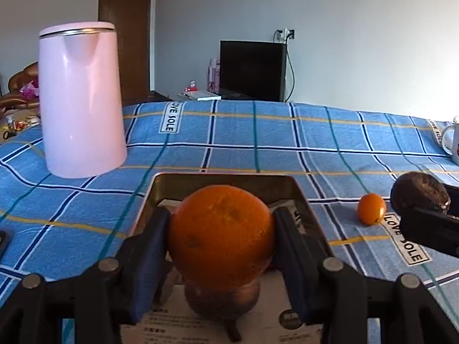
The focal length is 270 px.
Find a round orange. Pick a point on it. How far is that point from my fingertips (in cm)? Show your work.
Where the fingertips would meet: at (220, 215), depth ≈ 13.1 cm
Round orange: at (222, 228), depth ≈ 9.7 cm
Forward = object depth - fingertip depth = 9.7 - 13.1 = -3.4 cm
Right of the fingertips ≈ 0.1 cm
Down from the fingertips ≈ -0.4 cm
Distance = sqrt(forward^2 + right^2 + down^2) = sqrt((-3.4)^2 + 0.1^2 + (-0.4)^2) = 3.4 cm
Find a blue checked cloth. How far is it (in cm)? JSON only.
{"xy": [60, 224], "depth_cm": 24.0}
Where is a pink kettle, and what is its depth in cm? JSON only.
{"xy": [78, 61], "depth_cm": 29.9}
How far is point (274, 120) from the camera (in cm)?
50.3
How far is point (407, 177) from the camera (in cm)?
12.5
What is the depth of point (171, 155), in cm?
42.4
